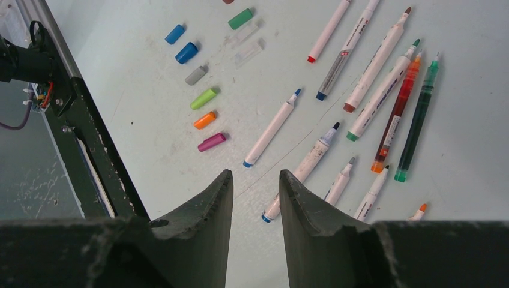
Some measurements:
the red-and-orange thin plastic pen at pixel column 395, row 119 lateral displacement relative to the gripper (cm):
13 to the right
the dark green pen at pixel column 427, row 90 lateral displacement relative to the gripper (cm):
16 to the right
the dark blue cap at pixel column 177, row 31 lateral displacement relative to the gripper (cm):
11 to the left
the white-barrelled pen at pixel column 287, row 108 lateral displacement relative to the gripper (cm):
4 to the right
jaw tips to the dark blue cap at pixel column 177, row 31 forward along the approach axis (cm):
28
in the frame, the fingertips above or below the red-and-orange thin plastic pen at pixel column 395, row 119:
below
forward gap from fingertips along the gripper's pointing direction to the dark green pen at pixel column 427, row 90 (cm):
11
